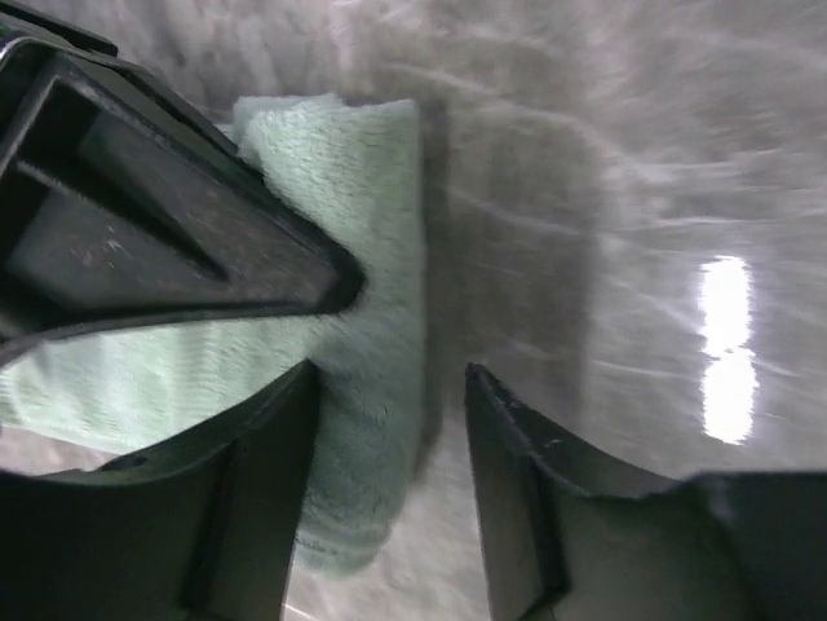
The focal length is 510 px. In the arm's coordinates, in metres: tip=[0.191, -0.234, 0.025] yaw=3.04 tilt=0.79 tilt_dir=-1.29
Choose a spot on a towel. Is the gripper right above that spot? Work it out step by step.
Towel: pixel (116, 393)
Spot straight below the gripper: (391, 373)
Gap right in the image ≈ -0.126 m
Gap up in the image ≈ -0.026 m
Image right, in the arm's axes = (cos(yaw), sin(yaw)) = (cos(3.04), sin(3.04)) = (-0.995, 0.101)
Image up, in the arm's axes = (-sin(yaw), cos(yaw)) = (-0.101, -0.995)
Move = gap right × image right + gap up × image up = -0.126 × (-0.995, 0.101) + (-0.026) × (-0.101, -0.995) = (0.128, 0.013) m
Goal = tip + move = (0.191, -0.234) + (0.128, 0.013) = (0.319, -0.221) m
Distance to move = √(0.128² + 0.013²) = 0.129 m
Lined up (within 0.02 m)? 0.129 ≥ 0.02, so no
